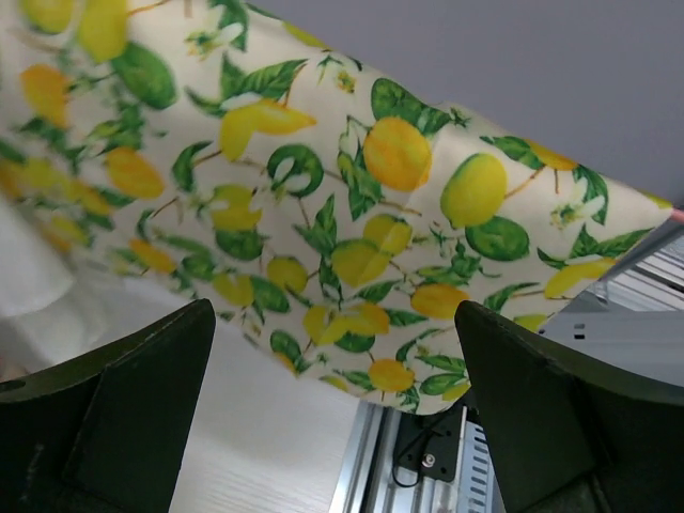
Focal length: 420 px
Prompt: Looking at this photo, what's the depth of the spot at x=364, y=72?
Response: Close to 13.3 cm.

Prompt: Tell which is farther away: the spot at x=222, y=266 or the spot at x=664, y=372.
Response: I think the spot at x=664, y=372.

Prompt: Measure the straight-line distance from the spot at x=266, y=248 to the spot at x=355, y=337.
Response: 6.0 cm or so.

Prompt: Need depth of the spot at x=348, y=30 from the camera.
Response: It's about 51.7 cm away.

